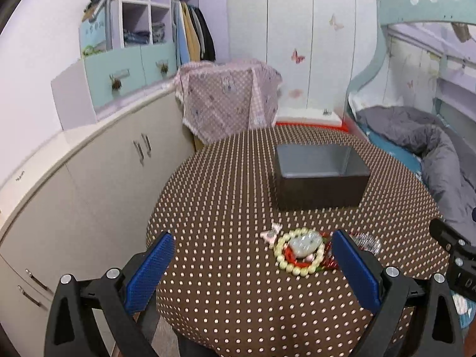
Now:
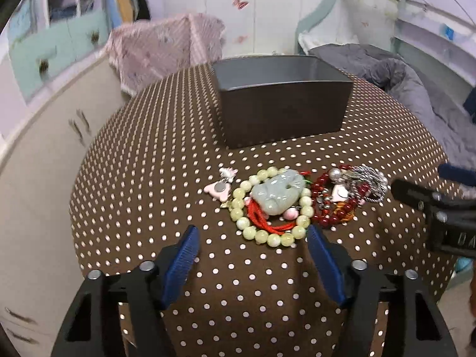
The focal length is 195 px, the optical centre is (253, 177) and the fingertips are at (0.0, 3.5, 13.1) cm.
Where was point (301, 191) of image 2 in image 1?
[319, 245]
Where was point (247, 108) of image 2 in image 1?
[296, 189]
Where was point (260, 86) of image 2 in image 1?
[307, 177]
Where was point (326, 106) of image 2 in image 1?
[349, 189]
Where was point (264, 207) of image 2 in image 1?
[294, 252]
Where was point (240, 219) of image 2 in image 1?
[279, 256]
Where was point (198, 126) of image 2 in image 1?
[259, 188]
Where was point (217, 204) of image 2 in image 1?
[266, 245]
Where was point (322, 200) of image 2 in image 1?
[331, 253]
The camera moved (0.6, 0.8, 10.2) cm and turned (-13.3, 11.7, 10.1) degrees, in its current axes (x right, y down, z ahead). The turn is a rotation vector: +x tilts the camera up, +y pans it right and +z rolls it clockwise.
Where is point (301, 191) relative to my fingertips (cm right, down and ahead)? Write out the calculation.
Same point in image 1: (319, 245)
Lens distortion: too large to triangulate
Depth by eye ≈ 14.5 cm
Right of the camera = (x − centre x) × depth ÷ focal length = (301 − 253) × 14.5 ÷ 195 = 3.6 cm
Down from the camera = (y − centre y) × depth ÷ focal length = (191 − 177) × 14.5 ÷ 195 = 1.0 cm
From the fingertips = (right, down, depth) − fingertips = (3.6, 1.0, 14.5) − (0.0, 3.5, 13.1) = (3.6, -2.5, 1.4) cm
Between the fingers? no
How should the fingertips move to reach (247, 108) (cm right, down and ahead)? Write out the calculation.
Same point in image 1: (296, 189)
Lens distortion: too large to triangulate
Depth by eye ≈ 17.1 cm
Right of the camera ≈ -0.5 cm
Down from the camera ≈ -6.3 cm
From the fingertips = (right, down, depth) − fingertips = (-0.5, -6.3, 17.1) − (0.0, 3.5, 13.1) = (-0.5, -9.8, 4.0) cm
Between the fingers? no
